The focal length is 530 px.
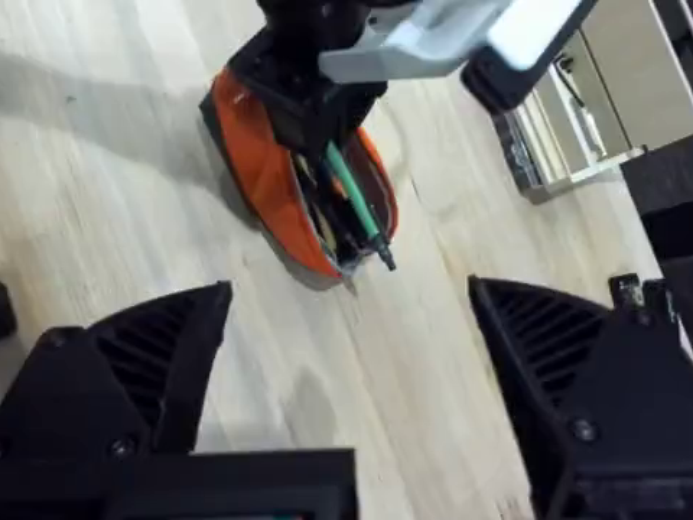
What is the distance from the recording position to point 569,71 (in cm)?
65.8

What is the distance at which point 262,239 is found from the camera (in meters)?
0.529

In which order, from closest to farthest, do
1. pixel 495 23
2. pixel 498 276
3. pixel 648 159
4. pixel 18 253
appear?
pixel 495 23 < pixel 18 253 < pixel 498 276 < pixel 648 159

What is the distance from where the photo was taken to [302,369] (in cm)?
51.9

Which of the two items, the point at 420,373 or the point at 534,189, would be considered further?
the point at 534,189

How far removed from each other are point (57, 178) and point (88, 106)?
76 mm

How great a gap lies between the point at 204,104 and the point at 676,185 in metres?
1.842

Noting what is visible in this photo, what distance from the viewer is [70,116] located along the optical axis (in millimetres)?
488

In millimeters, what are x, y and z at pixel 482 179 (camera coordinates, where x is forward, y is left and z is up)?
(636, -165, 97)

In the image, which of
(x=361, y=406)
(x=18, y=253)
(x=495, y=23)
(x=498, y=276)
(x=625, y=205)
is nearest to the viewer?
(x=495, y=23)

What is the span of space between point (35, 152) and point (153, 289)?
16.1 cm

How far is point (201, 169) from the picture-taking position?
1.709 feet

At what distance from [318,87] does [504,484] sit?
471 mm

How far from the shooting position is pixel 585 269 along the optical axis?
0.667m

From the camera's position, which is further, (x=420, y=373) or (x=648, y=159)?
(x=648, y=159)

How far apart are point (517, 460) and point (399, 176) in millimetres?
340

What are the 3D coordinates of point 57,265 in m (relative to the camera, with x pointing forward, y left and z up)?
(0.463, 0.253, -0.004)

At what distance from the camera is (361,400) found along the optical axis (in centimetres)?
53.3

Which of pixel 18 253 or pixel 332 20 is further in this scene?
pixel 18 253

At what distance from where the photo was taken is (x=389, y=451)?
20.99 inches

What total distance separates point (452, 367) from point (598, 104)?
0.369 metres

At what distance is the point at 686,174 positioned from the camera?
1.864 m

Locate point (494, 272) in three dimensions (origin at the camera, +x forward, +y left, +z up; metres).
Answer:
(0.618, -0.173, -0.014)
